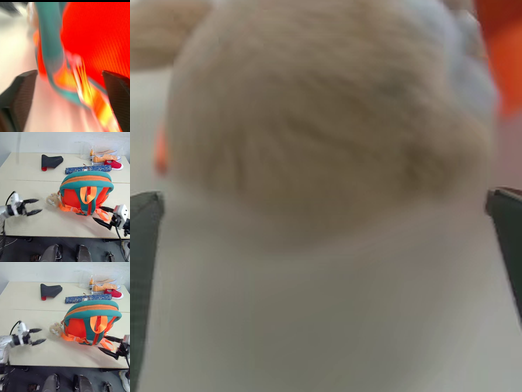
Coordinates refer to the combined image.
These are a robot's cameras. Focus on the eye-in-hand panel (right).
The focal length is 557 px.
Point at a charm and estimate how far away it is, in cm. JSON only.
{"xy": [327, 75], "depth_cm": 10.2}
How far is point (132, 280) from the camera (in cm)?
8.2
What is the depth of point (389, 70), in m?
0.102
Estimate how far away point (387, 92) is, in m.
0.102
